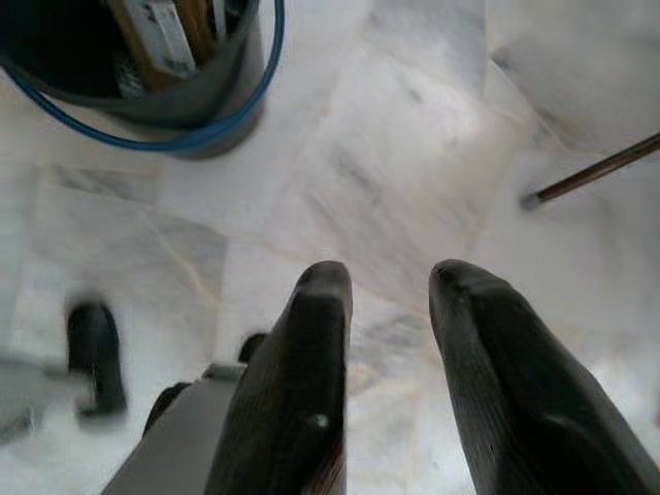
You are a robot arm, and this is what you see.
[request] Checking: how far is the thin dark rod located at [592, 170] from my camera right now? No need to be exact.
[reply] 626 mm
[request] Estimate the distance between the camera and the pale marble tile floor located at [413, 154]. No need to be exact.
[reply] 709 mm
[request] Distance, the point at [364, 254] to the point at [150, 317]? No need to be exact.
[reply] 363 mm
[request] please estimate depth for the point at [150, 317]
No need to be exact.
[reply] 675 mm
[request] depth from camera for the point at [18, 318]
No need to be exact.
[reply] 665 mm
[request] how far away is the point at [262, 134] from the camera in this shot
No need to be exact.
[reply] 693 mm
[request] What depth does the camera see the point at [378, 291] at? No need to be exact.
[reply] 700 mm
